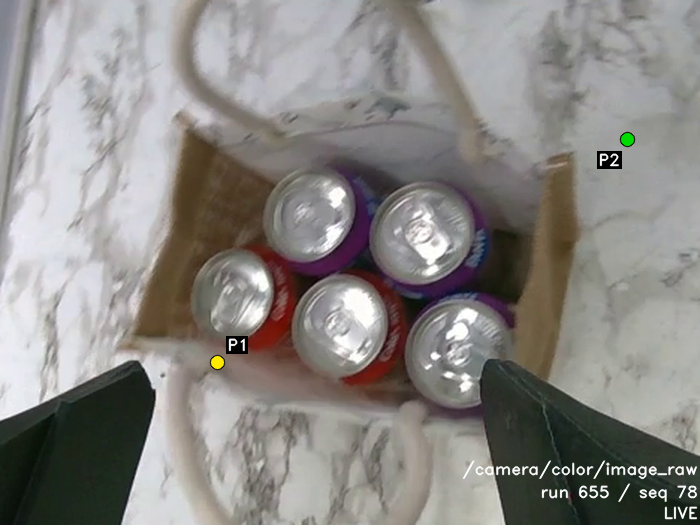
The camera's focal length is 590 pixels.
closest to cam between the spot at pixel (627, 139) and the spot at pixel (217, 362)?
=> the spot at pixel (217, 362)
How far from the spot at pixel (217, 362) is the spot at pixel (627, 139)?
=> 11.8 inches
